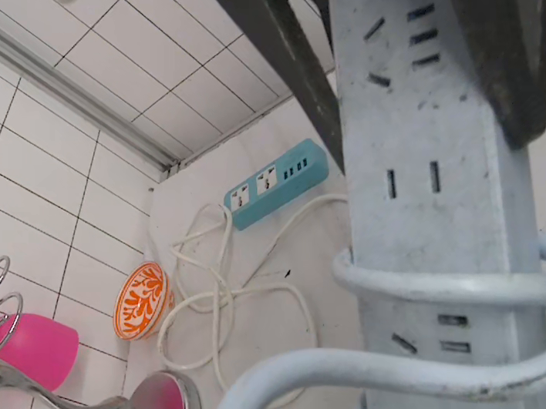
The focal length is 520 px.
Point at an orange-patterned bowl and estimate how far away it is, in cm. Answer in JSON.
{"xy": [141, 306], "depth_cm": 75.0}
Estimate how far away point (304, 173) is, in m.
0.637
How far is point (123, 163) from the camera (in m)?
0.926
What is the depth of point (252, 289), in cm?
64.6
